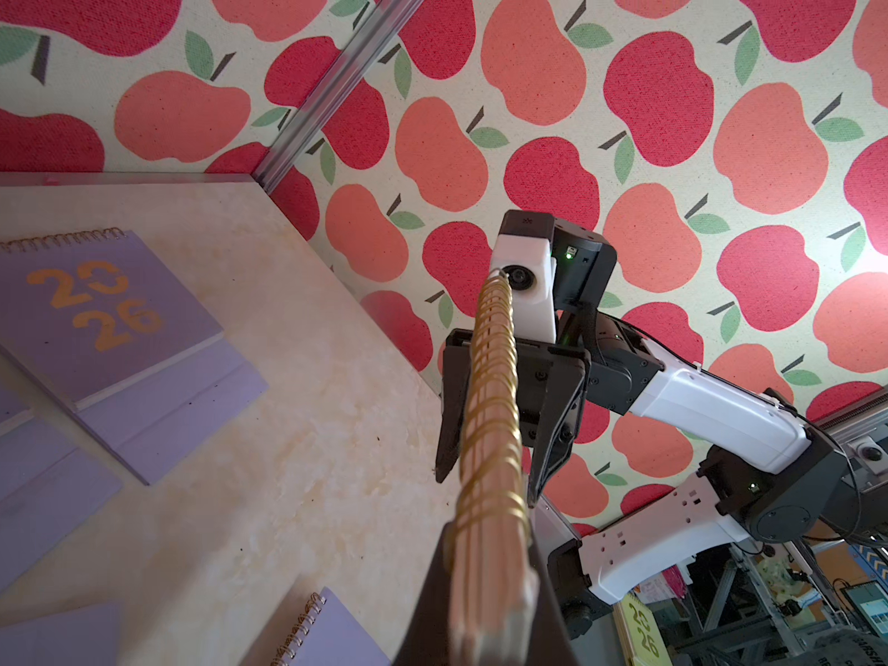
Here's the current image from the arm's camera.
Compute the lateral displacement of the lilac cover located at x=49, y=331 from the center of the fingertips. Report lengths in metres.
To line the gripper up with the lilac cover located at x=49, y=331, it needs to move 0.336 m to the left.
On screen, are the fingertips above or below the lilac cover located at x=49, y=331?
The fingertips appear below the lilac cover located at x=49, y=331 in the photo.
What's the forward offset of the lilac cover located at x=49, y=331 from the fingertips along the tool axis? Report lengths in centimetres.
Measured along the approach axis, the fingertips are short of the lilac cover located at x=49, y=331 by 19.9 cm.
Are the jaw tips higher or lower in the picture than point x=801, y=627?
In the picture, the jaw tips appear higher than point x=801, y=627.
